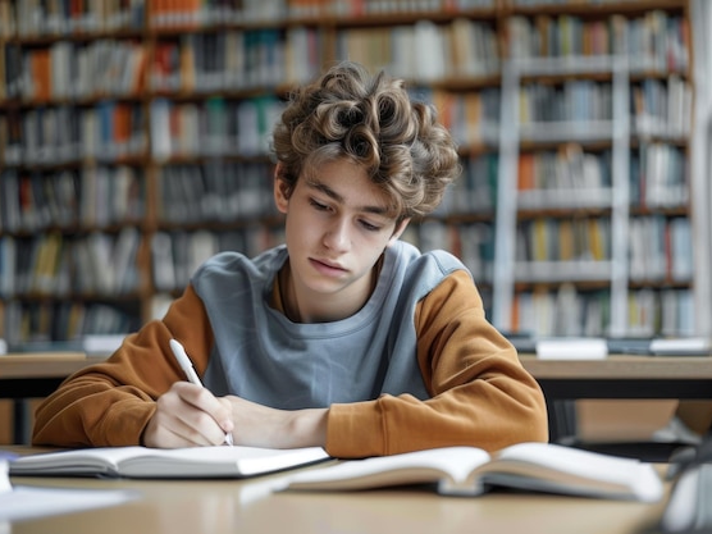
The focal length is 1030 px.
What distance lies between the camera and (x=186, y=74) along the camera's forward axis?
17.5ft

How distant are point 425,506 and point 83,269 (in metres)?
4.85

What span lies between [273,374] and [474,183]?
11.9 ft

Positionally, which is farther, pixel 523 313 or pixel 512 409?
pixel 523 313

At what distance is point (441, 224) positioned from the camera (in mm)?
5126

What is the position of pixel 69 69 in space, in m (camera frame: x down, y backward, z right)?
(-1.05, -5.49, -1.52)

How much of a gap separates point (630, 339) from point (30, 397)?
1.37m

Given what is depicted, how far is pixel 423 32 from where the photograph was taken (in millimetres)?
5119

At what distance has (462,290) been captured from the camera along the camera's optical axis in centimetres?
159

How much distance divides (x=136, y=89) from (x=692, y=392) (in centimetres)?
415

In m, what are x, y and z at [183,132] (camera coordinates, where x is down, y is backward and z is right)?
(-0.70, -5.33, -0.89)

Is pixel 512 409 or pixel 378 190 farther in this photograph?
pixel 378 190

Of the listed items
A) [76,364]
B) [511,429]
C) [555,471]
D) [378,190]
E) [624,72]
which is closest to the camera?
[555,471]

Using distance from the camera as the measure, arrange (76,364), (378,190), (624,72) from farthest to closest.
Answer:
1. (624,72)
2. (76,364)
3. (378,190)

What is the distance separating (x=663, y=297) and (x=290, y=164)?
148 inches

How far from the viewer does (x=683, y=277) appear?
16.3 ft

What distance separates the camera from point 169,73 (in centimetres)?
535

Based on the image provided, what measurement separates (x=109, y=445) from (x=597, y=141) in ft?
13.3

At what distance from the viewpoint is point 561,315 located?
5.01 m

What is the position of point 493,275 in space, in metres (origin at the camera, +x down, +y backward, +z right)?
(0.04, -5.00, 0.67)

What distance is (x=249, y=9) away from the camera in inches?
211

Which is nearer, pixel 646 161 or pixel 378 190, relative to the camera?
pixel 378 190

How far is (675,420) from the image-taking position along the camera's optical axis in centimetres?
248
